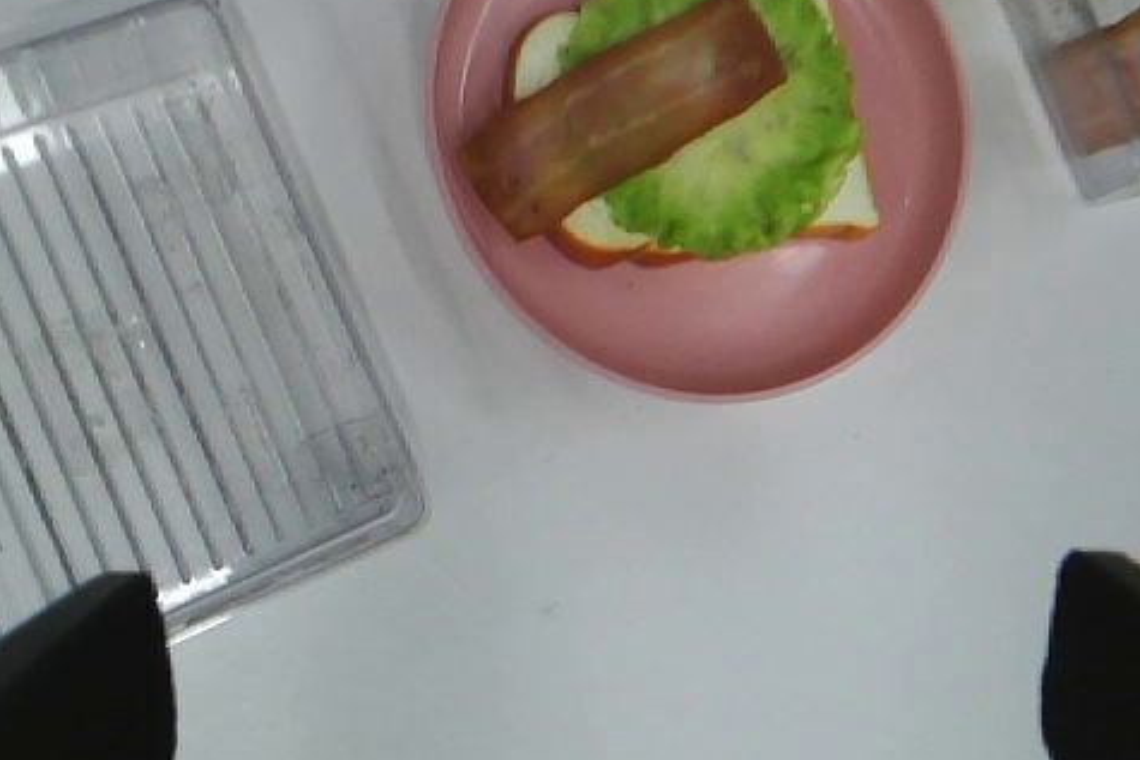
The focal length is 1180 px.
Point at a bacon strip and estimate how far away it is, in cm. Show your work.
Location: (615, 116)
Edge pixels: (480, 195), (765, 25)
Size in the image = √((765 − 480)² + (195 − 25)²) = 332 px
Actual size ≈ 12.3 cm
Distance = focal length × actual size / size in the image = 1180 × 12.3 / 332 = 43.7 cm
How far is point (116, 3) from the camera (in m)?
0.383
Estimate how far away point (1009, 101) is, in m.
0.501
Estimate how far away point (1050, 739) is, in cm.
12.2
